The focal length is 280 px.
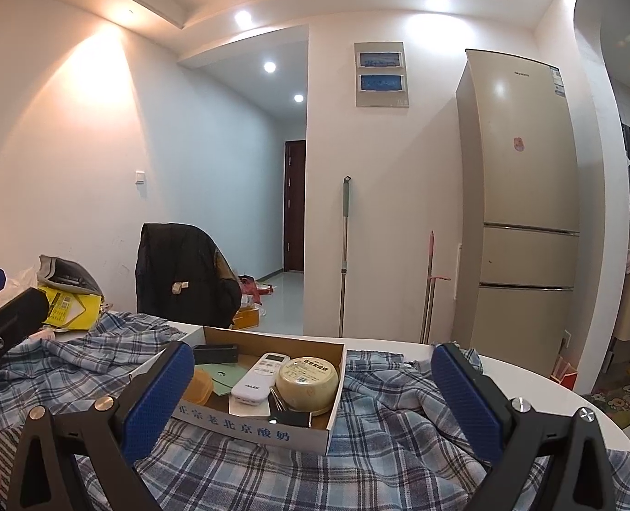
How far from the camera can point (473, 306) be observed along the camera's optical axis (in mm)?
1107

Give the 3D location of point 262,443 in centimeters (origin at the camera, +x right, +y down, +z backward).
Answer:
(-5.2, 18.8, -23.3)

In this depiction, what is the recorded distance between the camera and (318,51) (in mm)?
1567

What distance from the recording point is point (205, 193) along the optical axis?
2.65 meters

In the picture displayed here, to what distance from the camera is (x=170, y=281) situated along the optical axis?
1.43 m

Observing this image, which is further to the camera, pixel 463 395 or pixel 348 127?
pixel 348 127

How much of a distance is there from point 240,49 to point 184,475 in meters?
2.65

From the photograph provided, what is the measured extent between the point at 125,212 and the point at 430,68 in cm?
230.2

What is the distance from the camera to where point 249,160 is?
3429 mm

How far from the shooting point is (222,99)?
8.822ft

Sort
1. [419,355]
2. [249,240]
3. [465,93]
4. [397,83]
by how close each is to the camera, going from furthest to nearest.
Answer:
[249,240]
[397,83]
[465,93]
[419,355]

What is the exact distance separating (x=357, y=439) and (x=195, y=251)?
141.8cm

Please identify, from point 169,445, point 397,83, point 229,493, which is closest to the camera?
point 229,493

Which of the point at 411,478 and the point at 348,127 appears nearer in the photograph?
the point at 411,478

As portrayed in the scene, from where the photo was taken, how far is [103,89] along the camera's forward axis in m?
1.27

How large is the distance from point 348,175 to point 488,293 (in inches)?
40.54

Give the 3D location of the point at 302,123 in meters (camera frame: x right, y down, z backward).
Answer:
(-0.194, -2.186, -4.297)

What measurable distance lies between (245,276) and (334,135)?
6.666 feet

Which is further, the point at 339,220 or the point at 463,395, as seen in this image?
the point at 339,220

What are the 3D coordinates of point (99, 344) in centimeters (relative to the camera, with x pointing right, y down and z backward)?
(-37.2, 15.1, -36.3)

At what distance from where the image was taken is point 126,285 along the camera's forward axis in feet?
5.74

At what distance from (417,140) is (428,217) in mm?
462

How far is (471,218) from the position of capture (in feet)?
4.01
